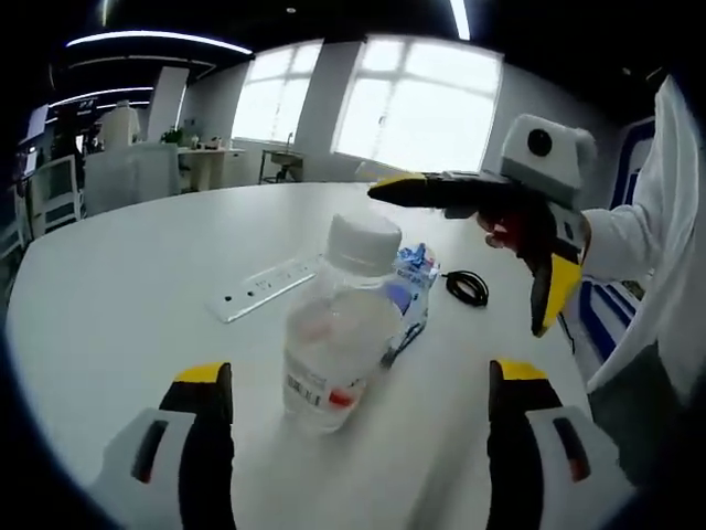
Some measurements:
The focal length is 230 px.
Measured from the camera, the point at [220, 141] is 2440 mm away.
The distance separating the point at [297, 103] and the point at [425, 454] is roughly 3639 mm.
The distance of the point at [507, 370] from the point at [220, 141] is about 3532 mm.
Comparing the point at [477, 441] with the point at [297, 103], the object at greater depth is the point at [297, 103].
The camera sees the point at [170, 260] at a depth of 295 mm.
